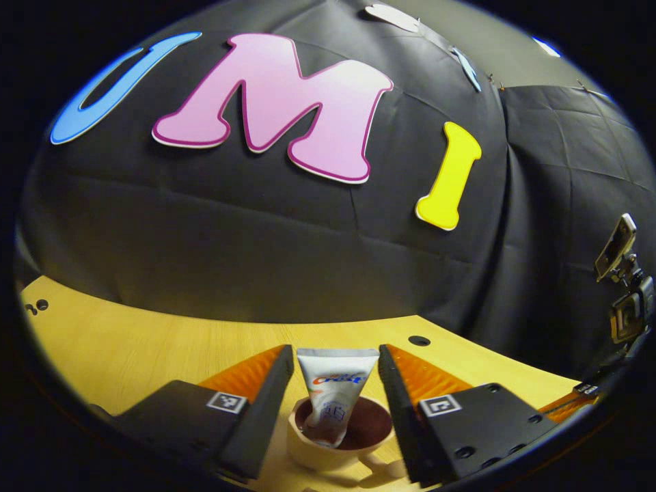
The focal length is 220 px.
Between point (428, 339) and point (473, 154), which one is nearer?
point (428, 339)

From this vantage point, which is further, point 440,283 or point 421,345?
point 440,283

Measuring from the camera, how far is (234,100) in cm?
23.2

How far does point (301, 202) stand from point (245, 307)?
0.225 meters

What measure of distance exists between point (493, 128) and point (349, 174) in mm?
709

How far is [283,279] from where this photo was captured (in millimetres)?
364

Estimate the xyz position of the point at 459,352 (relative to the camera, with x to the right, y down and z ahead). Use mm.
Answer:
(272, 252, 346)

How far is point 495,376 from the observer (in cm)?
24.3

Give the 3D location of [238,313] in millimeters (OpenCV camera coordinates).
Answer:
(-163, 137, 353)

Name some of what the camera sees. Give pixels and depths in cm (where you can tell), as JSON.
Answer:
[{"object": "beige cup", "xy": [327, 454]}, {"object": "white toothpaste tube", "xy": [334, 393], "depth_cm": 11.3}]

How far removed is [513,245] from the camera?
0.585 m

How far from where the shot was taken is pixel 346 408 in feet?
0.384

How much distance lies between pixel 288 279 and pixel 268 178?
19.0 centimetres

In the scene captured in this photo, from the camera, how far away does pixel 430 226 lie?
46.6cm

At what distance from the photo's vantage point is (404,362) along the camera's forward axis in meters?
0.107

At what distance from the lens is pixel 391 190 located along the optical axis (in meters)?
0.395

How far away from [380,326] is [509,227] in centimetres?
62.4

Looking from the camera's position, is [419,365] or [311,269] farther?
[311,269]
